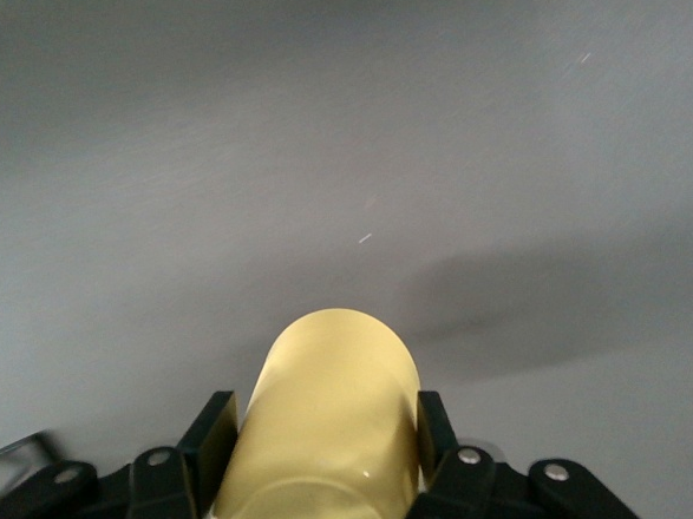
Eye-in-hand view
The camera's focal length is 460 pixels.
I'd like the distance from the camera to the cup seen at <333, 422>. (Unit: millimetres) About 121 millimetres
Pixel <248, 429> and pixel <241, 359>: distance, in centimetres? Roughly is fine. About 18 centimetres
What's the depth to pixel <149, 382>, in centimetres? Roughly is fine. About 31 centimetres
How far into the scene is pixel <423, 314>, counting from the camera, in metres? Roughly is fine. About 0.27 metres
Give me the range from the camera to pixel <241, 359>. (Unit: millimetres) About 298 millimetres
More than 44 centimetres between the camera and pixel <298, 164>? No
